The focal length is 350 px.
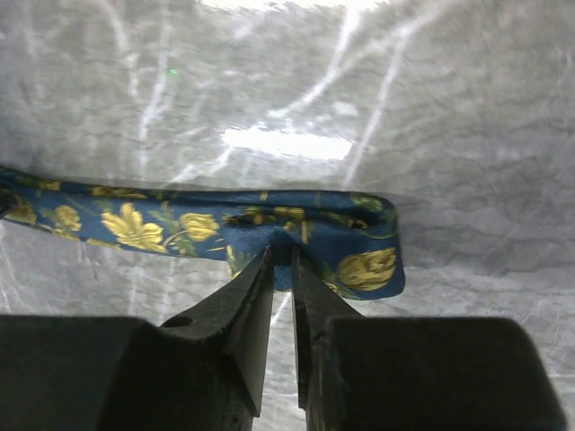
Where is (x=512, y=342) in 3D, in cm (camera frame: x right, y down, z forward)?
(2.0, 1.2, 3.3)

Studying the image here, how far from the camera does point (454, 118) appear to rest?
4.73 inches

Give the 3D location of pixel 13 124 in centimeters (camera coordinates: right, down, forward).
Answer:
(-18.4, -5.9, 22.9)

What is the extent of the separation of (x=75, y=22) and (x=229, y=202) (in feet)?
0.373

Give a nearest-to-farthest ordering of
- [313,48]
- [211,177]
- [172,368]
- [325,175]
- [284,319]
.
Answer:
1. [172,368]
2. [313,48]
3. [325,175]
4. [211,177]
5. [284,319]

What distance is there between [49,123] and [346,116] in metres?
0.186

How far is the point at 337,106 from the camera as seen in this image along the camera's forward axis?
0.443 feet

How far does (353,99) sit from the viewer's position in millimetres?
131

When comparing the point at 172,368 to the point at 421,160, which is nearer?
the point at 172,368

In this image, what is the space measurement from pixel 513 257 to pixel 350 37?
0.333ft

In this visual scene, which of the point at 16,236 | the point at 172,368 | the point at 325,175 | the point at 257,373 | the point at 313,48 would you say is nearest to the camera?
the point at 172,368

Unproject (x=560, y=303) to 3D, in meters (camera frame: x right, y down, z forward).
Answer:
(0.102, 0.034, 0.135)

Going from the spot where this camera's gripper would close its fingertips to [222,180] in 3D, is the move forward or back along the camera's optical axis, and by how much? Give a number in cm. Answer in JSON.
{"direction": "forward", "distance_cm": 2.7}

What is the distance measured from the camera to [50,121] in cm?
21.2

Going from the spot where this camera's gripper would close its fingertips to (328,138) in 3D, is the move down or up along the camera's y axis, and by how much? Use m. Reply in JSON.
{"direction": "up", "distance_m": 0.049}

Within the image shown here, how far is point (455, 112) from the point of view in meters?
0.119

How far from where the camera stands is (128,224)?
0.656 feet

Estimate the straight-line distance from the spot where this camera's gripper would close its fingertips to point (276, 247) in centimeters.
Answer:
0.7

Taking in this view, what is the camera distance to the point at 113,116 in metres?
0.187

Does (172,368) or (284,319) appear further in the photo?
(284,319)

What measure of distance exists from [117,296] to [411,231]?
0.791 feet

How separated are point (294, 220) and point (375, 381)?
0.398ft

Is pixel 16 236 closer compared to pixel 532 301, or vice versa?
pixel 532 301

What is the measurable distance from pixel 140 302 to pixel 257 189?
0.163m

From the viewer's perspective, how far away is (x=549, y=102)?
0.351ft

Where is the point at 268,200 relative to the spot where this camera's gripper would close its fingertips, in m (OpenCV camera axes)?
(-0.007, -0.025, 0.016)

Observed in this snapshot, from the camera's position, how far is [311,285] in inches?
4.01
